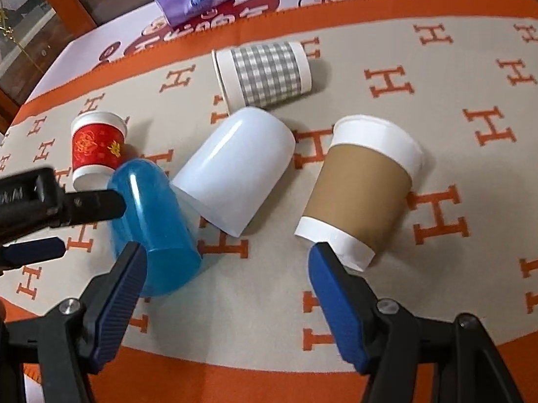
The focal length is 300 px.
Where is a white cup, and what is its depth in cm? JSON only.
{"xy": [239, 165], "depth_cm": 22.1}
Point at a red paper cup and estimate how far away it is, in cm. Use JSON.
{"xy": [97, 132], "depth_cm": 30.7}
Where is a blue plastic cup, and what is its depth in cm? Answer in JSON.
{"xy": [154, 223], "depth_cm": 20.8}
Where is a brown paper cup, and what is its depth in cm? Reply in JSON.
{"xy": [355, 205], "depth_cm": 16.2}
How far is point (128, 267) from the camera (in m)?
0.101
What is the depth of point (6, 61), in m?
0.983
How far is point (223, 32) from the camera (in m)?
0.439
